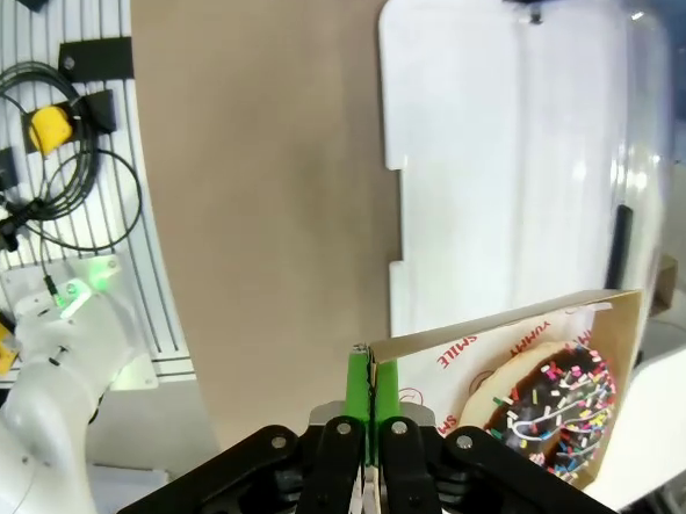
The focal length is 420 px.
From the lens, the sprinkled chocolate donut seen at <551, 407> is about fifteen centimetres away.
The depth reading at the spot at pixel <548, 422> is sixteen centimetres.
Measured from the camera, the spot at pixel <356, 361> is fourteen centimetres away.
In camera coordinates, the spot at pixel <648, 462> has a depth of eighty centimetres.
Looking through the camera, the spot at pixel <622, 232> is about forty-eight centimetres away.
